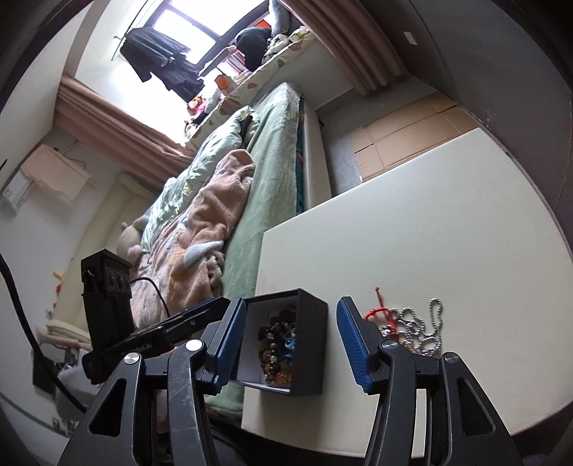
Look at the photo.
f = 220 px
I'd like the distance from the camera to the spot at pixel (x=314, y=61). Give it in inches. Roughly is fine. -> Approximately 46 inches.
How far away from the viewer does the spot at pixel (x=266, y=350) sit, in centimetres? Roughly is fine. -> Approximately 26 centimetres.
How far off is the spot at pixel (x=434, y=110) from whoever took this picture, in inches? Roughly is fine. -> Approximately 32 inches.
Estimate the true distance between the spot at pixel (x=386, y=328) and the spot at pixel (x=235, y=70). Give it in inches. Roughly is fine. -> Approximately 104 inches.
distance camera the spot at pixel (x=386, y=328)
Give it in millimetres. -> Approximately 201 millimetres.
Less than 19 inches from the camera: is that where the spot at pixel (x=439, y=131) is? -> No.
